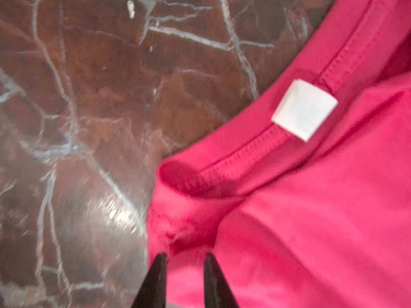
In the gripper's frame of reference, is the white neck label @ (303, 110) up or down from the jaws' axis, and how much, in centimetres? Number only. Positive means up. 4.9
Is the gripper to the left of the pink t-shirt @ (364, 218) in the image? Yes.
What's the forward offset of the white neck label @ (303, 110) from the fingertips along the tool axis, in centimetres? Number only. 5.0
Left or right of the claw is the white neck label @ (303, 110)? right
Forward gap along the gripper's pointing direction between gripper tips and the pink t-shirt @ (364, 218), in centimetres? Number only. 3.2
